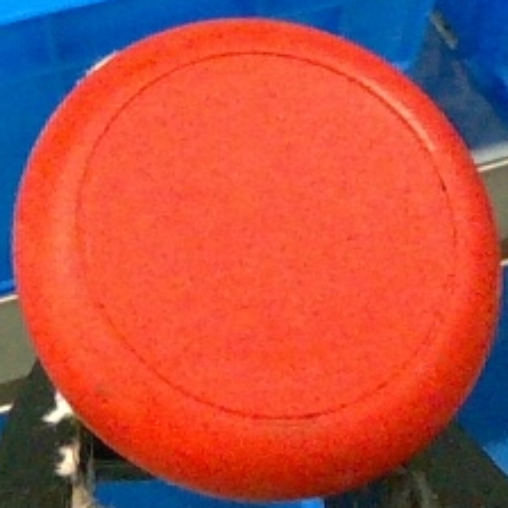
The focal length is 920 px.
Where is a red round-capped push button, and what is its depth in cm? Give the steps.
Pixel: (259, 257)
Edges: (14, 259), (500, 259)
Span in the image = 500 − 14 = 486 px
True span ≈ 3.5 cm
Distance from the camera = focal length × true span ÷ span in the image = 920 × 3.5 ÷ 486 = 6.6 cm
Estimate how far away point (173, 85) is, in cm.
7.0
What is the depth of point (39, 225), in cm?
6.6
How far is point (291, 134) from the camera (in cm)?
6.8
